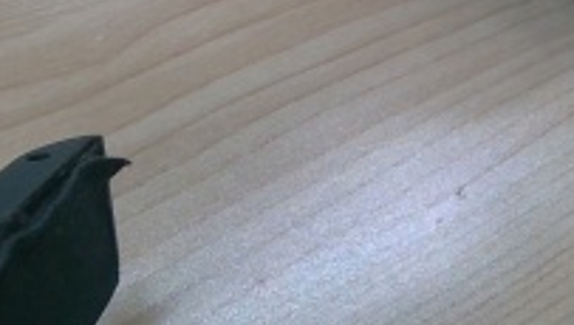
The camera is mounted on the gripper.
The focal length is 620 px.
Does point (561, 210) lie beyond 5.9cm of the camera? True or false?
True
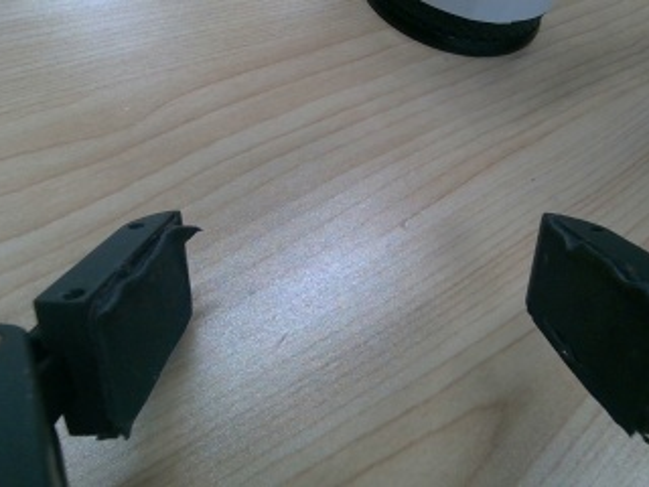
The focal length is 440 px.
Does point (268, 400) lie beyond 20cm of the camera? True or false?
False
